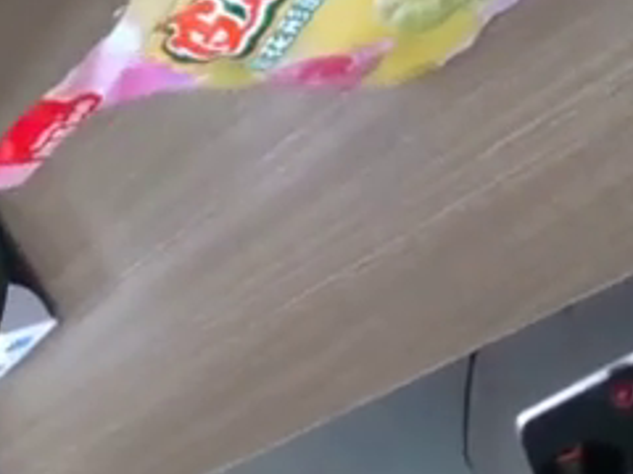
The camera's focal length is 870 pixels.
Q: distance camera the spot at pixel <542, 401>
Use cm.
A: The spot at pixel <542, 401> sits about 104.2 cm away.
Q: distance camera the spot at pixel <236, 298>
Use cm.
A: The spot at pixel <236, 298> sits about 47.1 cm away.
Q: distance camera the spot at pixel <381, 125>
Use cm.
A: The spot at pixel <381, 125> sits about 40.6 cm away.
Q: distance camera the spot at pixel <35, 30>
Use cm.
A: The spot at pixel <35, 30> sits about 51.3 cm away.
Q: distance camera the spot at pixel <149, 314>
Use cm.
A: The spot at pixel <149, 314> sits about 50.9 cm away.
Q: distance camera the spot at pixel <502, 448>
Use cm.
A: The spot at pixel <502, 448> sits about 109.8 cm away.
